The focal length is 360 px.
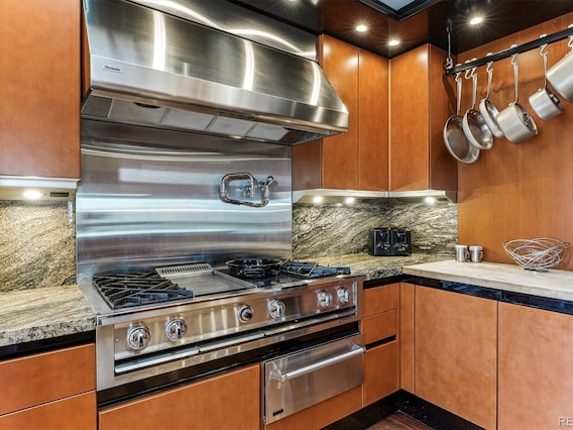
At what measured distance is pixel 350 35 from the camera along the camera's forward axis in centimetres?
219

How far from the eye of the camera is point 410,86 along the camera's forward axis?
7.76 ft

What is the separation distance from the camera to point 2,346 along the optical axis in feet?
3.43

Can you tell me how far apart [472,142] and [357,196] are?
2.59ft

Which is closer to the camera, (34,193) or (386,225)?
(34,193)

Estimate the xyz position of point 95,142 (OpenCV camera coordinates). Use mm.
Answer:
(-906, -343, 1742)

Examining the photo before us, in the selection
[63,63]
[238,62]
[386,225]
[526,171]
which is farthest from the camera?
[386,225]

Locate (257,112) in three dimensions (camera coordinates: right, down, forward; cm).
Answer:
(-13, -46, 161)

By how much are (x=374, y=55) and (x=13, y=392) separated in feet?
8.21

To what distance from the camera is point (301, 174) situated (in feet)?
7.54

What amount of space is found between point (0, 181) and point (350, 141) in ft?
5.71

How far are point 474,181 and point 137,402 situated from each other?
2.26 metres

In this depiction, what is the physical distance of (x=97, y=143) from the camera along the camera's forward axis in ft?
5.73

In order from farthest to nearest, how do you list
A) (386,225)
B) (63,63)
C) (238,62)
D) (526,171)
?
1. (386,225)
2. (526,171)
3. (238,62)
4. (63,63)

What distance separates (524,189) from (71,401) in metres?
2.43

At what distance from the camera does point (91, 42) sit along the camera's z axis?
1.31 m

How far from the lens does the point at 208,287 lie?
63.5 inches

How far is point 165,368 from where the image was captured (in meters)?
1.30

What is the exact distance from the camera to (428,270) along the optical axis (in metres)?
2.01

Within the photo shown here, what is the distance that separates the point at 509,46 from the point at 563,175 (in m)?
0.87

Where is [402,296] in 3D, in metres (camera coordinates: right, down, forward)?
(0.69, 0.48, 2.11)

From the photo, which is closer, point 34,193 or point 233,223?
point 34,193

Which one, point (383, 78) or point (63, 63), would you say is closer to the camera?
point (63, 63)
